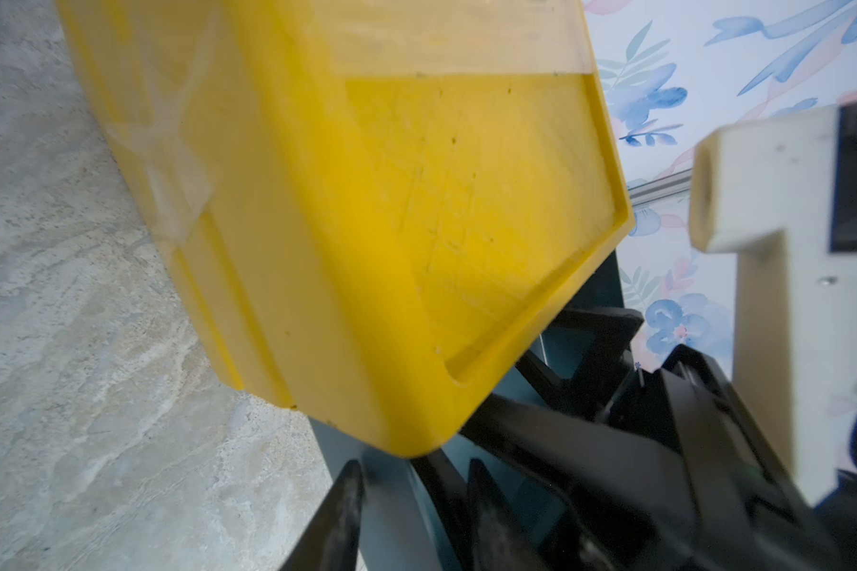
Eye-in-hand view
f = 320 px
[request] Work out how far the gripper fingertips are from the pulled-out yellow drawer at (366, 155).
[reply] Around 8.3 centimetres to the pulled-out yellow drawer at (366, 155).
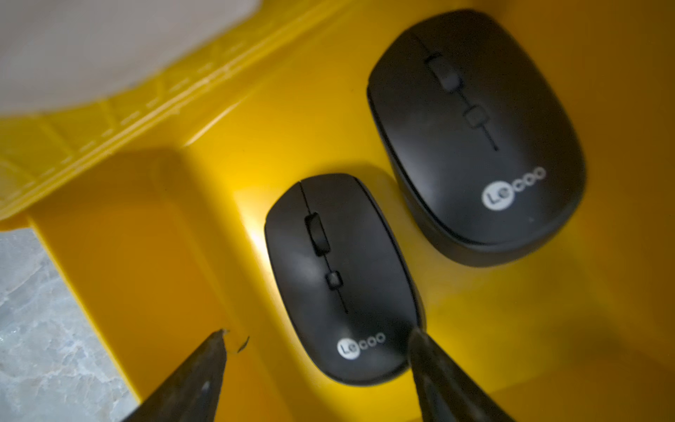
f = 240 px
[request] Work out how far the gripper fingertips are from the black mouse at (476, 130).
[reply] Around 9.5 centimetres to the black mouse at (476, 130).
